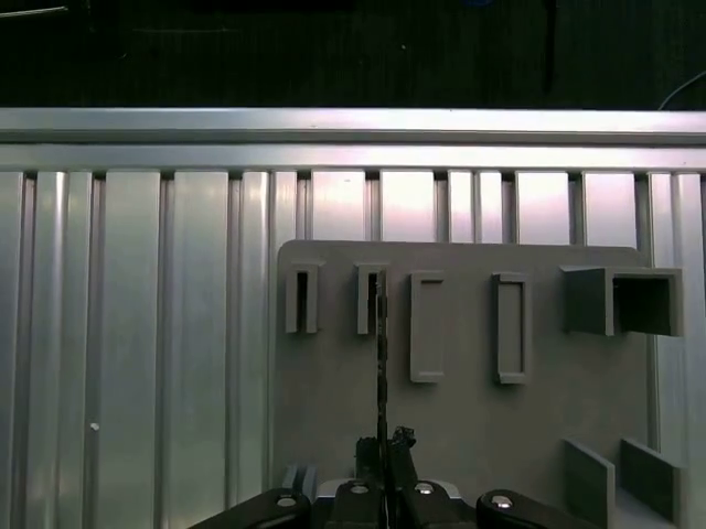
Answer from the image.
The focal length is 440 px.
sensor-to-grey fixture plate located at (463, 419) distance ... 0.240 meters
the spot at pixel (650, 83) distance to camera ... 1.086 meters
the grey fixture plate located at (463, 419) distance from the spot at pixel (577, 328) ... 0.078 meters
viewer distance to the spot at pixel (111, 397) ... 0.243 meters
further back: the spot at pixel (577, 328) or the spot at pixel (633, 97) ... the spot at pixel (633, 97)
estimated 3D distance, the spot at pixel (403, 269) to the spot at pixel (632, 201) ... 0.142 meters
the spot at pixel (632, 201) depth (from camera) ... 0.253 meters
